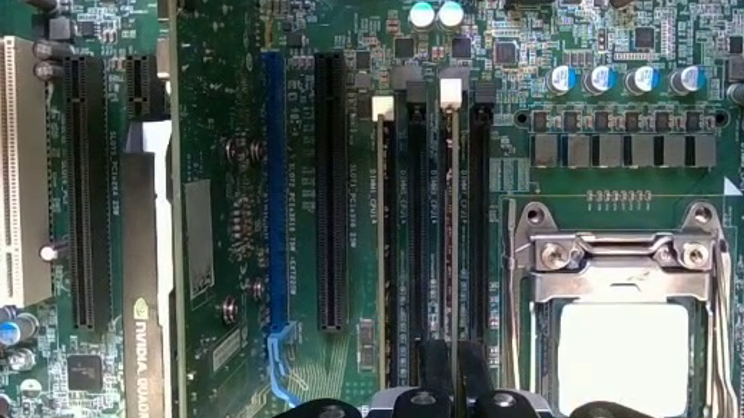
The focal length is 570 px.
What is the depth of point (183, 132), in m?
0.12
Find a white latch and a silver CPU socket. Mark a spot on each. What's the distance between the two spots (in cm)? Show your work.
White latch: at (451, 92), depth ~ 16.9 cm
Silver CPU socket: at (625, 338), depth ~ 18.3 cm
Gap in the image plane ~ 9.7 cm
Depth gap = 18.3 - 16.9 = 1.4 cm
Distance = sqrt(gap in the image plane**2 + depth gap**2) = sqrt(9.7**2 + 1.4**2) = 9.8 cm
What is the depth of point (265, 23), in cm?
18.1
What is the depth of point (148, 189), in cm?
12.0
